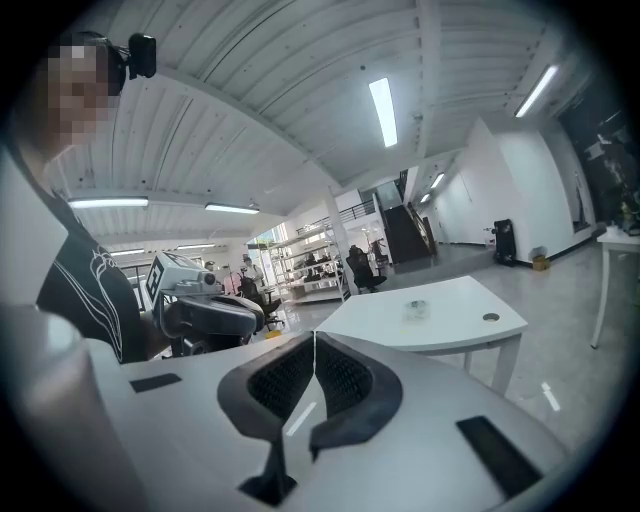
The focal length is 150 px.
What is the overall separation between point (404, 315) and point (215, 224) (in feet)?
14.73

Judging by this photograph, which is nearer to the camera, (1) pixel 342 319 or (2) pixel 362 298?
(1) pixel 342 319

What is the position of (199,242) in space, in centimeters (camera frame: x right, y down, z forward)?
(-366.1, -45.5, 394.9)

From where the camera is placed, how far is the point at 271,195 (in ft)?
10.38

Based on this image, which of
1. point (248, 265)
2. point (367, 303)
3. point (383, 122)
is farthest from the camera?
point (248, 265)

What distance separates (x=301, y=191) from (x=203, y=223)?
8.623ft

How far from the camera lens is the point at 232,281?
3.67m

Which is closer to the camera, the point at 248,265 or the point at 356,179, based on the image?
the point at 356,179

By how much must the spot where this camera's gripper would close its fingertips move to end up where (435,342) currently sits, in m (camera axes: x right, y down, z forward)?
(0.336, 0.187, 0.222)

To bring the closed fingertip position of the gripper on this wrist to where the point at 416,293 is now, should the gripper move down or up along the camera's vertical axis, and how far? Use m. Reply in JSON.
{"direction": "down", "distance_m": 0.148}

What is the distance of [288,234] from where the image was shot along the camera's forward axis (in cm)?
505.9

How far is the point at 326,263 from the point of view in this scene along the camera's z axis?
342.7cm

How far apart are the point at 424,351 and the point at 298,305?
377.6 centimetres

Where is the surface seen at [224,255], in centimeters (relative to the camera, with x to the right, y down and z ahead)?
(-320.4, -5.9, 468.3)

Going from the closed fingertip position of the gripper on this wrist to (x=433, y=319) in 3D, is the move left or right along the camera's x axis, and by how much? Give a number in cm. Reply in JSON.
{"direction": "right", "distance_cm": 42.1}

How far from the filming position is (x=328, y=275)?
372.1 centimetres

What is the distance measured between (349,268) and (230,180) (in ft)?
9.77

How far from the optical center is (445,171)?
3.32 metres

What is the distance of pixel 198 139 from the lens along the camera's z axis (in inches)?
47.33

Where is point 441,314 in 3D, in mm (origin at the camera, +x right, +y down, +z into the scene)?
(455, 212, 449)

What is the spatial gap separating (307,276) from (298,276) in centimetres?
37.3

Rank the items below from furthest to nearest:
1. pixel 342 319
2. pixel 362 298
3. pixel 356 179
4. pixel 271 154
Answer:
pixel 356 179 → pixel 271 154 → pixel 362 298 → pixel 342 319

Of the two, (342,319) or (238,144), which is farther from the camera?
(238,144)

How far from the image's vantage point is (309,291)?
14.282ft

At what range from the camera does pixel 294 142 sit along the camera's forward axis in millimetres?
1747

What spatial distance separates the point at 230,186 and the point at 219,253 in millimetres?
3134

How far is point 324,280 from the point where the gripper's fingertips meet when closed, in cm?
344.5
